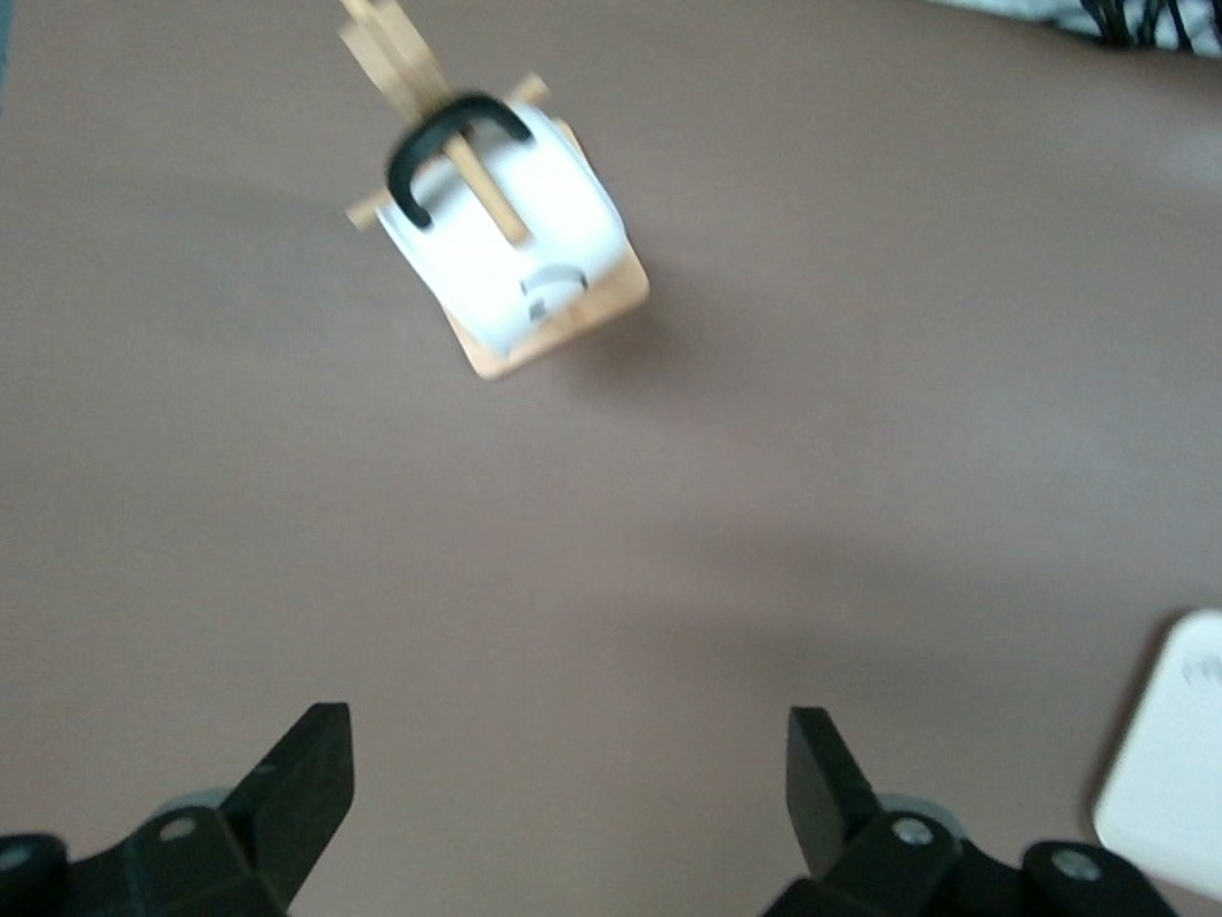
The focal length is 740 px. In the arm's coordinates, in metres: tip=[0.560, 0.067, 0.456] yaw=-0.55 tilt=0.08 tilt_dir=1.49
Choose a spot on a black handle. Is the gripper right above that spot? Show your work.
Black handle: pixel (430, 134)
Spot straight below the gripper: (625, 529)
Gap right in the picture: about -0.066 m
Gap up in the picture: about 0.192 m
Picture right, in the arm's axes = (cos(yaw), sin(yaw)) = (cos(-0.55), sin(-0.55)) = (0.853, -0.523)
Picture up, in the arm's axes = (-sin(yaw), cos(yaw)) = (0.523, 0.853)
Move = gap right * picture right + gap up * picture up = -0.066 * (0.853, -0.523) + 0.192 * (0.523, 0.853) = (0.044, 0.198) m
New position = tip + move = (0.560, 0.067) + (0.044, 0.198) = (0.604, 0.265) m
Distance to move = sqrt(0.044^2 + 0.198^2) = 0.203 m
Lined up (within 0.02 m)? 0.203 >= 0.02, so no
